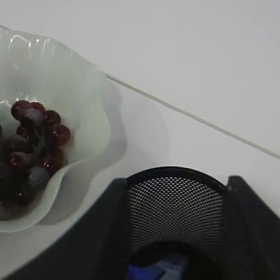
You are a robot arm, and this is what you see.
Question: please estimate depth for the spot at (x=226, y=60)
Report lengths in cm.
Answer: The depth is 41.5 centimetres.

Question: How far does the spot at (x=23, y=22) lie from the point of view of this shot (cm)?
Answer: It's 48.0 centimetres away.

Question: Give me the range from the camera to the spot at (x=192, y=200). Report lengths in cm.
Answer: Approximately 21.5 centimetres.

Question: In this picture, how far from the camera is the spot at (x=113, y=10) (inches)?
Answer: It's 19.4 inches away.

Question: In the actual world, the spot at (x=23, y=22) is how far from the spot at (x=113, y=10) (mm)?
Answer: Straight line: 113 millimetres.

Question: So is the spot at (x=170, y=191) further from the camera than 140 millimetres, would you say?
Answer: Yes.

